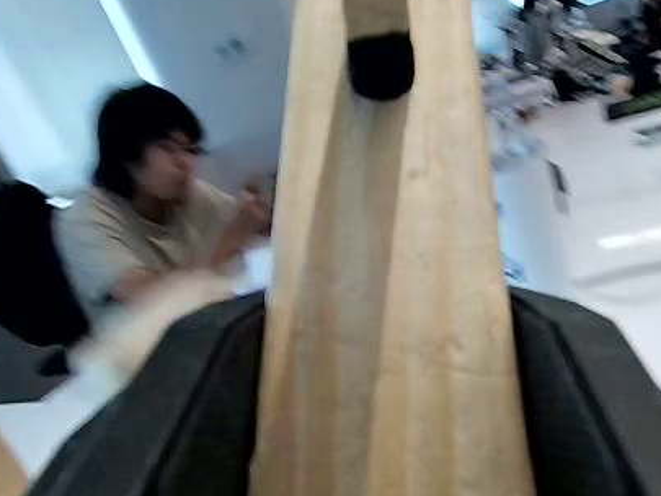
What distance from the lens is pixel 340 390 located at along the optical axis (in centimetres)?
7.4

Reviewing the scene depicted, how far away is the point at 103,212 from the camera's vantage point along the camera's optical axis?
1.16m

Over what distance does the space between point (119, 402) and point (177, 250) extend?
1270 mm

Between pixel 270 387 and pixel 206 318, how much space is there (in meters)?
0.01

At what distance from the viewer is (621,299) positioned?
0.46m

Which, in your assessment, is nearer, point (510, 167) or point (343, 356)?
point (343, 356)

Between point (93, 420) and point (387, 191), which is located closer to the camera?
point (93, 420)

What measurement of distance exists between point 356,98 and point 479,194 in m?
0.03

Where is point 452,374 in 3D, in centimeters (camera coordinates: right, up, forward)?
(1.8, -1.9, 7.1)

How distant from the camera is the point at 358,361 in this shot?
0.248ft

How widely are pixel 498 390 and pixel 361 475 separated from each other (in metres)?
0.02

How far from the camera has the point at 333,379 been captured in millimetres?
75

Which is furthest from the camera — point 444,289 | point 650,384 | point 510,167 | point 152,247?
point 152,247

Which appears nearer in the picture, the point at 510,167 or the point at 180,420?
the point at 180,420

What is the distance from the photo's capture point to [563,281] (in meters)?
0.43

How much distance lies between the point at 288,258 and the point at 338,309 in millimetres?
13

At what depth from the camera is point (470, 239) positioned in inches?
3.13

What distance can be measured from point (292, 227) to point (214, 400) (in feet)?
0.11

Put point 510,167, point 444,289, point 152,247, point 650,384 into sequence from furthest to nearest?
1. point 152,247
2. point 510,167
3. point 444,289
4. point 650,384

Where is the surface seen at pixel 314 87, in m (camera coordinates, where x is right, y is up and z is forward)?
(-0.003, 0.030, 0.095)

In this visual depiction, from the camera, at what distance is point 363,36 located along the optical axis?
84 millimetres

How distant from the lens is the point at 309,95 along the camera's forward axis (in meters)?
0.10

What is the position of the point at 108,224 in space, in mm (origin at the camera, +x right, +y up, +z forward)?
(-485, 49, 1145)
